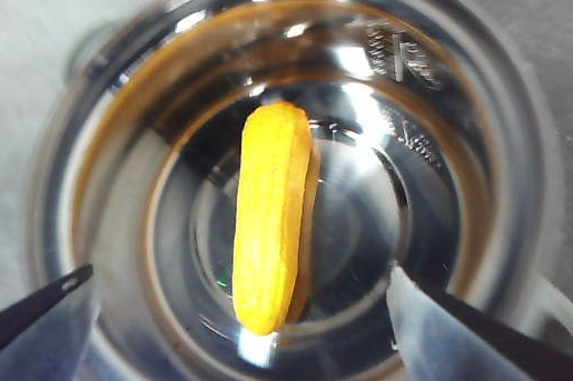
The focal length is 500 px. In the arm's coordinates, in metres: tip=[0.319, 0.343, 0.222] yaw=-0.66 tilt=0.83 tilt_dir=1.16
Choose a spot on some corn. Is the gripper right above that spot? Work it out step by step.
Corn: at (270, 217)
Going straight down, the gripper lands at: (318, 347)
Offset right in the picture ≈ -0.017 m
Offset up in the picture ≈ 0.061 m
Picture right, in the arm's axes = (cos(yaw), sin(yaw)) = (cos(-0.66), sin(-0.66)) = (0.790, -0.613)
Picture up, in the arm's axes = (-sin(yaw), cos(yaw)) = (0.613, 0.790)
Move = offset right × picture right + offset up × picture up = -0.017 × (0.790, -0.613) + 0.061 × (0.613, 0.790) = (0.024, 0.059) m
New position = tip + move = (0.319, 0.343) + (0.024, 0.059) = (0.343, 0.402) m
Distance to move = √(0.024² + 0.059²) = 0.064 m
Lined up (within 0.02 m)? 0.064 ≥ 0.02, so no
